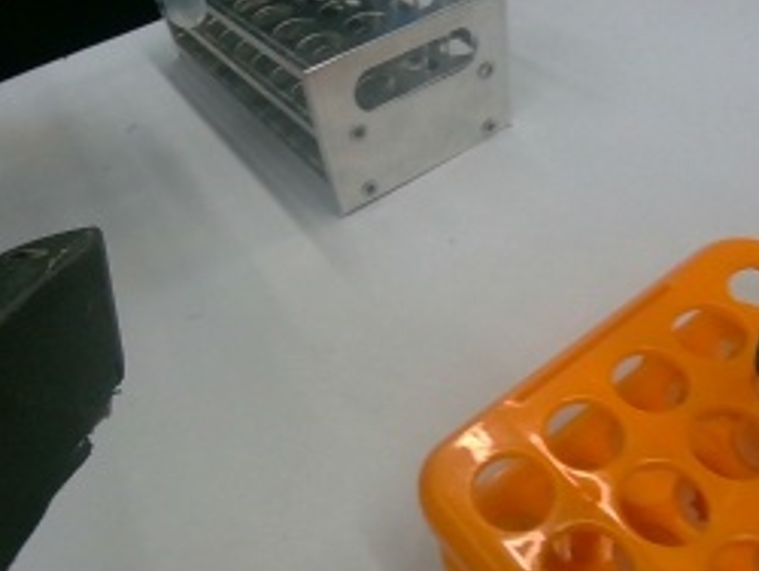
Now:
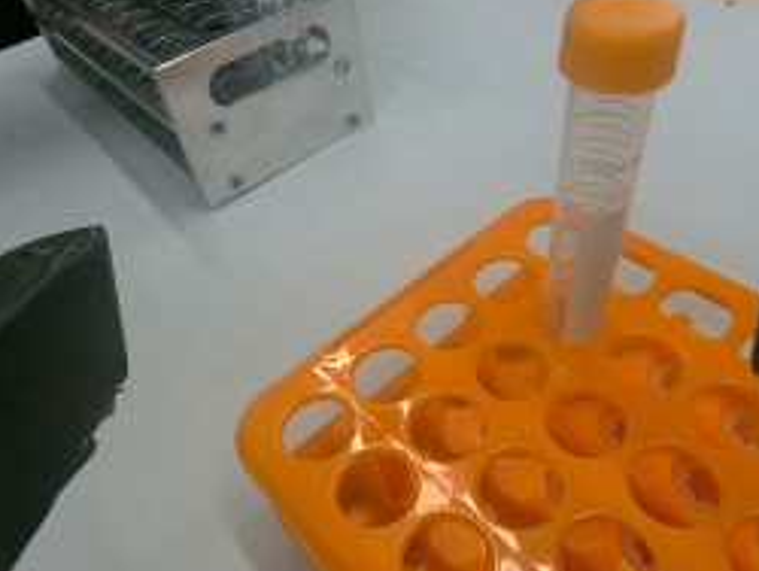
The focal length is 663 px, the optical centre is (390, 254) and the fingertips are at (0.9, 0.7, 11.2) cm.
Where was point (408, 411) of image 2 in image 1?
[614, 480]
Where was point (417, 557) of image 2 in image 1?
out of view
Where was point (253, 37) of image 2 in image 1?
[401, 40]
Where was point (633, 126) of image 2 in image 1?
out of view
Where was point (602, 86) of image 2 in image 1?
out of view
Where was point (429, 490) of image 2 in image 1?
out of view
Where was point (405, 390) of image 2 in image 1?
[597, 446]
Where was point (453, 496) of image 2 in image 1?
out of view
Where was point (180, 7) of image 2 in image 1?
[322, 4]
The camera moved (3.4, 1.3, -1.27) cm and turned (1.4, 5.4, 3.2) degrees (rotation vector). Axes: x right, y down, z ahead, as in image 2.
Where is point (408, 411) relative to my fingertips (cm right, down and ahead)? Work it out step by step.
In image 1: (614, 480)
Lens distortion: small
With the camera's turn undone = (614, 480) rotated by (-1.4, -5.4, -3.2) degrees = (560, 481)
Parallax in x = 560 − 408 = 152 px
Pixels from centre = 560 − 390 = 170 px
Depth = (focal length × move right − pixels from centre × move ahead) ÷ parallax = (663 × 3.4 − 170 × (-1.27)) ÷ 152 = (2254.2 − (-215.9)) ÷ 152 = 2470.1 ÷ 152 = 16.3 cm
Right of the camera = (x − centre x) × depth ÷ focal length = (408 − 390) × 16.3 ÷ 663 = 0.4 cm
Down from the camera = (y − centre y) × depth ÷ focal length = (411 − 254) × 16.3 ÷ 663 = 3.9 cm
Offset = (right, down, depth) − fingertips = (0.4, 3.9, 16.3) − (0.9, 0.7, 11.2) = (-0.5, 3.2, 5.1) cm
Would the fingertips close on that exact spot? no
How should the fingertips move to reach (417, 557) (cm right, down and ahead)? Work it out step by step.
In image 1: out of view, so can't triangulate
Depth by eye ≈ 13.8 cm
Right of the camera = (x − centre x) × depth ÷ focal length = (417 − 390) × 13.8 ÷ 663 = 0.6 cm
Down from the camera = (y − centre y) × depth ÷ focal length = (557 − 254) × 13.8 ÷ 663 = 6.3 cm
Offset = (right, down, depth) − fingertips = (0.6, 6.3, 13.8) − (0.9, 0.7, 11.2) = (-0.3, 5.6, 2.6) cm
Would the fingertips close on that exact spot? no
